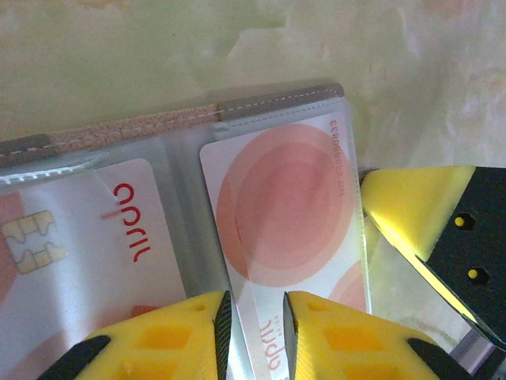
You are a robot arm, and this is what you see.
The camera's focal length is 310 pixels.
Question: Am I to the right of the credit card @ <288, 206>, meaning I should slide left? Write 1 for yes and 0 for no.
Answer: 0

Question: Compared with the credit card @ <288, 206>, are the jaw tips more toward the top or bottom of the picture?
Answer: bottom

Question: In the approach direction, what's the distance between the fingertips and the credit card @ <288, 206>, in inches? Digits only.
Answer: 0.7

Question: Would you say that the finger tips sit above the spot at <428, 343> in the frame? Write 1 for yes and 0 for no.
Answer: 1

